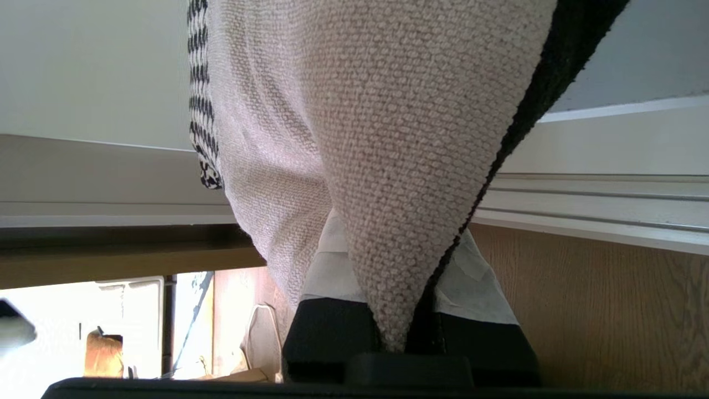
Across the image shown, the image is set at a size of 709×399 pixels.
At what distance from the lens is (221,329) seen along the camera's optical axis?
2.104 m

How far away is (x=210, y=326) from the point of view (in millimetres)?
2236

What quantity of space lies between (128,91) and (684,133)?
75.4 cm

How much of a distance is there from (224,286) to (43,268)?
1.603 meters

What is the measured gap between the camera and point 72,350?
2.404 m

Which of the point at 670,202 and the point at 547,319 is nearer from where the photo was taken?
the point at 670,202

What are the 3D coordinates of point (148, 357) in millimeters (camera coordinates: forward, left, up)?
(2611, 1517, -1153)

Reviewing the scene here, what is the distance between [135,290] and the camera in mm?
2573

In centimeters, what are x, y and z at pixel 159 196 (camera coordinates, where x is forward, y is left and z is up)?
(56.2, 30.8, 0.6)

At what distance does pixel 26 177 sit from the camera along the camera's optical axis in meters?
0.467

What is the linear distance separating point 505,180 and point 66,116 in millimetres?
688

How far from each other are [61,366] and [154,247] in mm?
2515

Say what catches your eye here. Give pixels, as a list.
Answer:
- cream cloth (387,138)

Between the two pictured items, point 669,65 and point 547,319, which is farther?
point 547,319

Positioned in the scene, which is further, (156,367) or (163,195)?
(156,367)

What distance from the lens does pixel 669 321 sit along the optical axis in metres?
0.529

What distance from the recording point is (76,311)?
2400 mm

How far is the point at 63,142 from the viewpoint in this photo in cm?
48.3
